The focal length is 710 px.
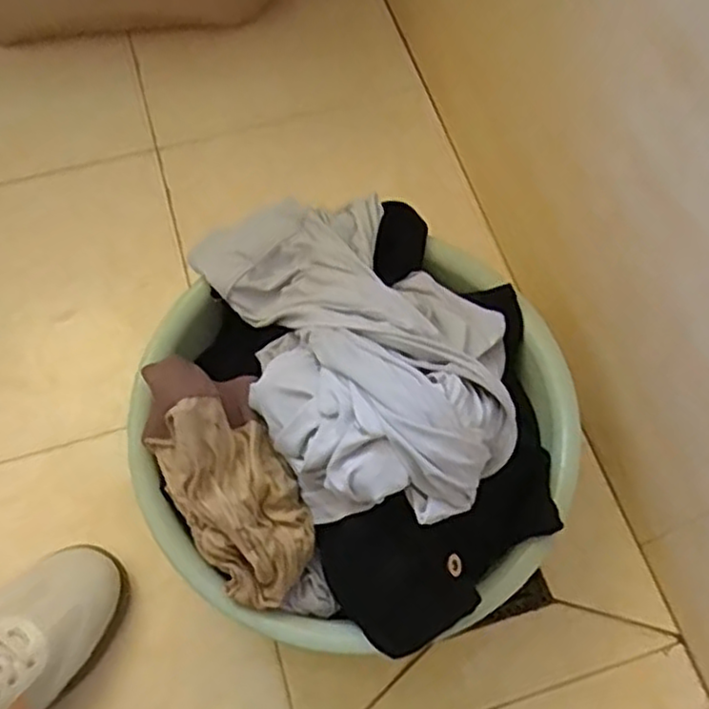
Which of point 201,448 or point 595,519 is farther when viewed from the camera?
point 595,519

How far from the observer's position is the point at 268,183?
741mm

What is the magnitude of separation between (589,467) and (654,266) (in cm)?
21.6

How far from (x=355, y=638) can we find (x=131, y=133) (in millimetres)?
578

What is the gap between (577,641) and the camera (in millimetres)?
544

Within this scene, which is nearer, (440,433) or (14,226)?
(440,433)

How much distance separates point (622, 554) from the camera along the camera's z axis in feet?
1.866

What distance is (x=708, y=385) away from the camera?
438 millimetres

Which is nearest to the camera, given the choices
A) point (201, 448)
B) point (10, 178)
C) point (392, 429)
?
point (392, 429)

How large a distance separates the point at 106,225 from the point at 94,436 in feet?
0.733

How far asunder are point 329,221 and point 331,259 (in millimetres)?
39

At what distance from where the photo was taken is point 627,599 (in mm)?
554

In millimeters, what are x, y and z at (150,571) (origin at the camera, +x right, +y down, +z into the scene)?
(-166, 176, 576)

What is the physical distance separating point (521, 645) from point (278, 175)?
502 millimetres

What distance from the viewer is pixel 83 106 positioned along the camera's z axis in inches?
30.56

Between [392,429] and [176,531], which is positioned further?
[176,531]

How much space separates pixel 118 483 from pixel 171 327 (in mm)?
157

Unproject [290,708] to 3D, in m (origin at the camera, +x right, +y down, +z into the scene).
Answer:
(-0.048, 0.263, 0.526)

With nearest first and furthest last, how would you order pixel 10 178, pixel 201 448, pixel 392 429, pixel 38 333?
pixel 392 429
pixel 201 448
pixel 38 333
pixel 10 178

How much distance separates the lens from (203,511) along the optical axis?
1.417 feet

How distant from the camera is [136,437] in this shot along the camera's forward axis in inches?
19.03

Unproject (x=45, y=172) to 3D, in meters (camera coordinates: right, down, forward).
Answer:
(-0.327, -0.192, 0.748)

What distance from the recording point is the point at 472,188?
28.19 inches
